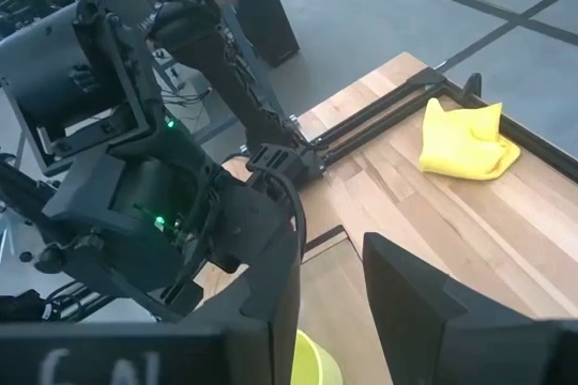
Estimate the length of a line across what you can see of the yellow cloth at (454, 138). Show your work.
Real size ≈ 15.0 cm
Edge pixels: (423, 136), (512, 143)
Apparent size = sqrt((512 - 423)^2 + (143 - 136)^2) = 89 px
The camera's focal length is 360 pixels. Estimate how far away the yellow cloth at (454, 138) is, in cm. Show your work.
Depth = focal length * real size / apparent size = 360 * 15.0 / 89 = 60.7 cm
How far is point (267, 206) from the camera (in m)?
0.280
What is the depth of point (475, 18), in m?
2.164
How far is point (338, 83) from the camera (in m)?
2.277
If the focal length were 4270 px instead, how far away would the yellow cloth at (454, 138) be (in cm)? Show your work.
Depth = focal length * real size / apparent size = 4270 * 15.0 / 89 = 719.7 cm
